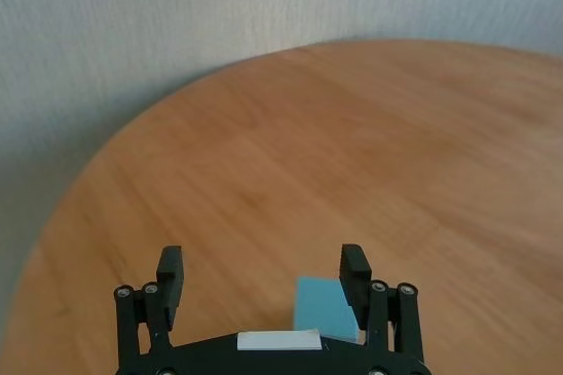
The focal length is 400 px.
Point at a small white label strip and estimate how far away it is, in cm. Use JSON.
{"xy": [304, 339], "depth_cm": 11.4}
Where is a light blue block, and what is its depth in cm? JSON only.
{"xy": [322, 308], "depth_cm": 19.5}
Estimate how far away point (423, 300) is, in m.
0.22
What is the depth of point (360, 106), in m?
0.38
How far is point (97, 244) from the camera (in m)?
0.28
